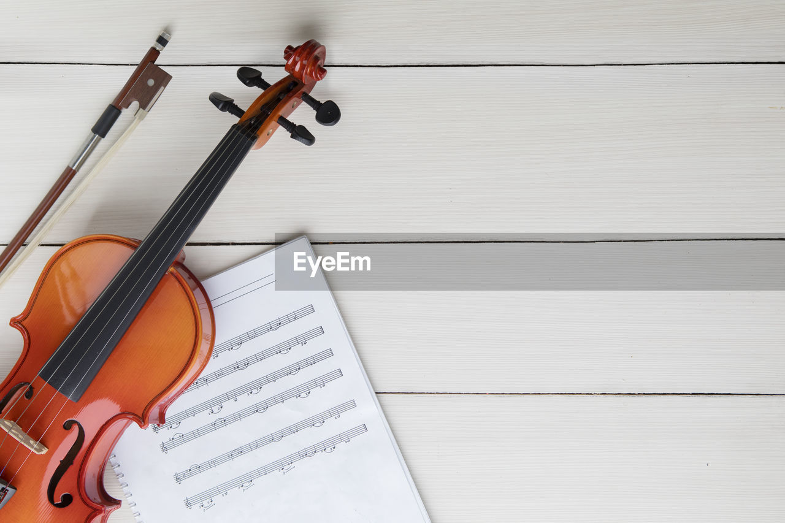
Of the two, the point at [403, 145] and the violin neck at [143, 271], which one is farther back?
The point at [403, 145] is the farther one.
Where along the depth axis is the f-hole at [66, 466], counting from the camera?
0.559 metres, roughly.
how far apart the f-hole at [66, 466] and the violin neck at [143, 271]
That's roughly 0.172 metres.
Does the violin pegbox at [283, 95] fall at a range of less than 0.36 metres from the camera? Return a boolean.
false
